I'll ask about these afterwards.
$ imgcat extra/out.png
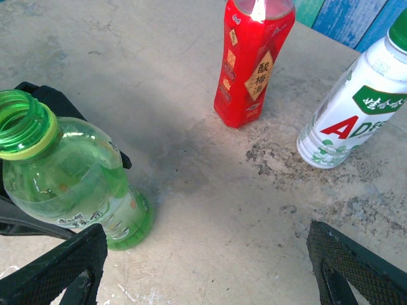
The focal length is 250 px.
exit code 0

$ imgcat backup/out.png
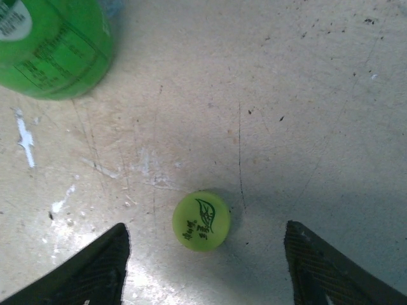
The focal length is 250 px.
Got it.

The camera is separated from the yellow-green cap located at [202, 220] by 12 cm.
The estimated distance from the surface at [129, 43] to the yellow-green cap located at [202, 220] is 11 cm.
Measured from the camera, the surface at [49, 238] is 14 cm away.
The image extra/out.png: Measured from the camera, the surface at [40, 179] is 13 cm away.
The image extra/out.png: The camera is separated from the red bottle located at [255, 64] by 27 cm.
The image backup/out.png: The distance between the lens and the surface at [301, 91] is 14 cm.
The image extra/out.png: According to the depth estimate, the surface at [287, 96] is 41 cm from the camera.
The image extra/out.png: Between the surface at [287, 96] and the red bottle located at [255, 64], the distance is 16 cm.
